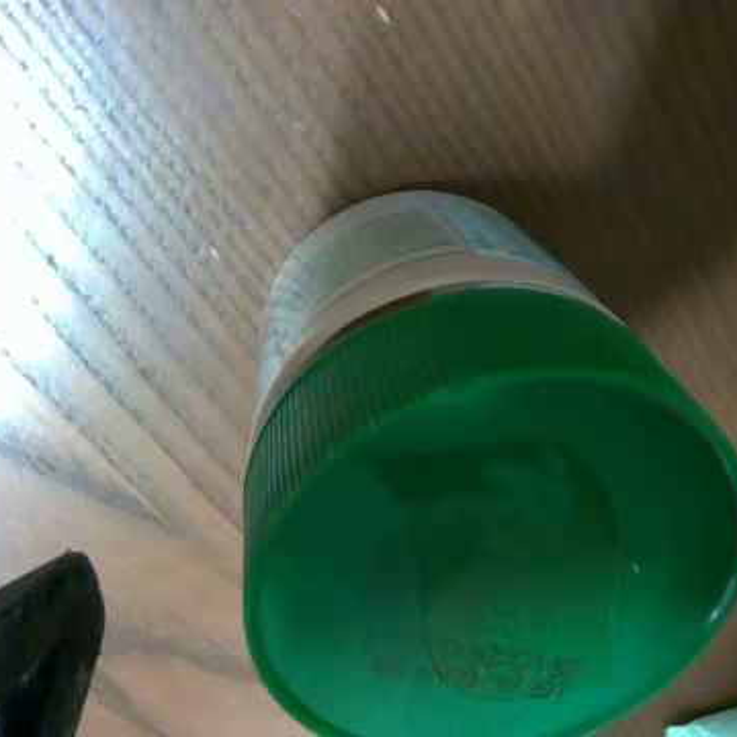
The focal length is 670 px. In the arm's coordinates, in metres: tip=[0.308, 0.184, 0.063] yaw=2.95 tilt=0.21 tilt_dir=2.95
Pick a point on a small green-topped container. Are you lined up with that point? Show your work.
Small green-topped container: at (502, 514)
Spot straight below the gripper: (424, 609)
Offset right in the image ≈ 0.007 m
Offset up in the image ≈ 0.023 m
Image right, in the arm's axes = (cos(yaw), sin(yaw)) = (cos(2.95), sin(2.95)) = (-0.982, 0.190)
Image up, in the arm's axes = (-sin(yaw), cos(yaw)) = (-0.190, -0.982)
Move = offset right × image right + offset up × image up = 0.007 × (-0.982, 0.190) + 0.023 × (-0.190, -0.982) = (-0.011, -0.021) m
New position = tip + move = (0.308, 0.184) + (-0.011, -0.021) = (0.297, 0.163) m
Distance to move = √((-0.011)² + (-0.021)²) = 0.024 m
Lined up (within 0.02 m)? 0.024 ≥ 0.02, so no
